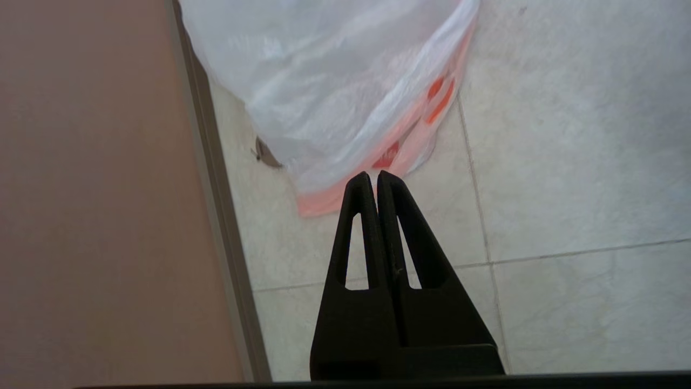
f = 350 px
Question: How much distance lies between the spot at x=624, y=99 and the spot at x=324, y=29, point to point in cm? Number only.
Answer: 29.0

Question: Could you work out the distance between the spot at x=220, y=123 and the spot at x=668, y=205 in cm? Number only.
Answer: 49.7

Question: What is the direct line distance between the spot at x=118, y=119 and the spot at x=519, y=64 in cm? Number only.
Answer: 40.2

